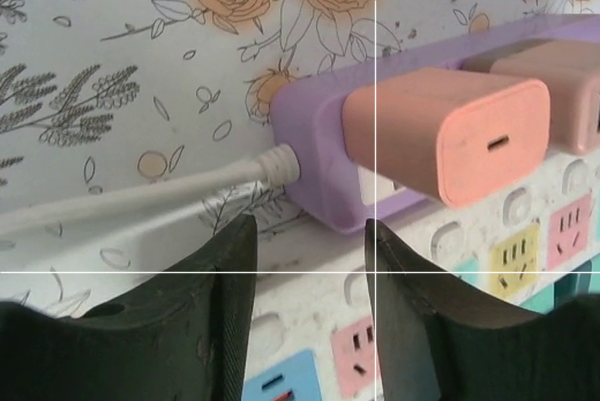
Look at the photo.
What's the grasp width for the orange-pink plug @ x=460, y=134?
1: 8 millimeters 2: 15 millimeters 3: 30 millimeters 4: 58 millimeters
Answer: 4
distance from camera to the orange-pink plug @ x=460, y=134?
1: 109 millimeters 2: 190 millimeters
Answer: 1
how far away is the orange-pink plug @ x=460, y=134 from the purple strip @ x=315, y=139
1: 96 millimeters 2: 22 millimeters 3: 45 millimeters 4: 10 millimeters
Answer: 3
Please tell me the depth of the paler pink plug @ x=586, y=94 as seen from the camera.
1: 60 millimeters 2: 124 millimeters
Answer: 2
